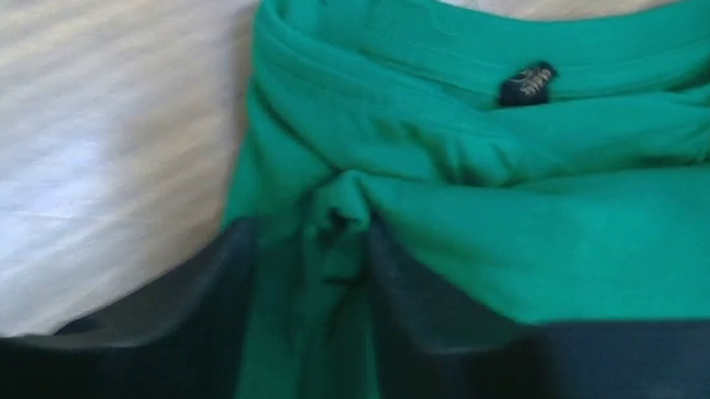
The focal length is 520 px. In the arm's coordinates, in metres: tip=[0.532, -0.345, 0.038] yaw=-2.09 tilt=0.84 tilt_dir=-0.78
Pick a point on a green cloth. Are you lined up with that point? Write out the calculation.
Green cloth: at (594, 203)
Going straight down, the gripper lands at: (308, 229)
Gap right in the image ≈ 0.072 m
Gap up in the image ≈ 0.009 m
Image right, in the arm's axes = (cos(yaw), sin(yaw)) = (cos(-2.09), sin(-2.09)) = (-0.496, -0.868)
Image up, in the arm's axes = (-sin(yaw), cos(yaw)) = (0.868, -0.496)
Move = gap right · image right + gap up · image up = 0.072 · (-0.496, -0.868) + 0.009 · (0.868, -0.496) = (-0.028, -0.067) m
New position = tip + move = (0.532, -0.345) + (-0.028, -0.067) = (0.504, -0.412) m
Distance to move = √((-0.028)² + (-0.067)²) = 0.073 m
Lined up (within 0.02 m)? 0.073 ≥ 0.02, so no
